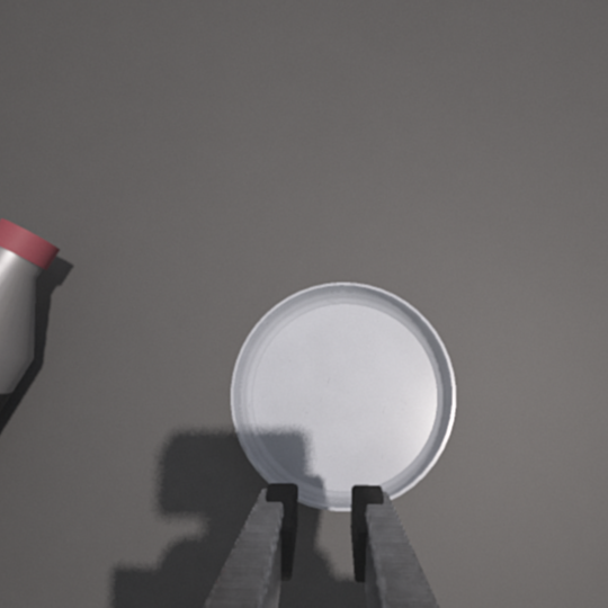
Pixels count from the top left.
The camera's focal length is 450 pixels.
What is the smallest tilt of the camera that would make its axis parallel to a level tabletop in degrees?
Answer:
70
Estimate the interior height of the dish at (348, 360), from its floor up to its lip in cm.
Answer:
1.5
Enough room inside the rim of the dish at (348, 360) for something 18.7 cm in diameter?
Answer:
No
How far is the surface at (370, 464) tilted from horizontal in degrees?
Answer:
0
